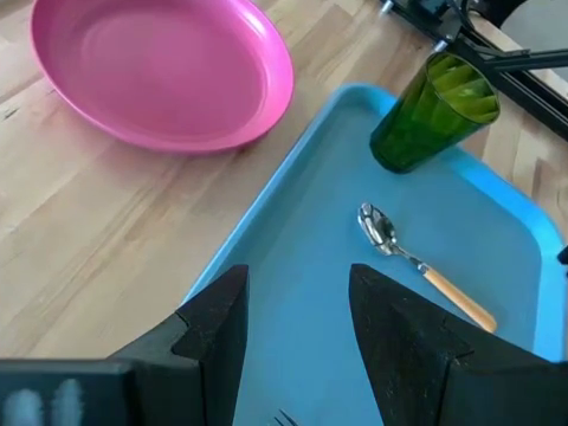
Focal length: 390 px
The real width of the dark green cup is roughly 7 cm.
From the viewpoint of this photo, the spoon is 40 cm away.
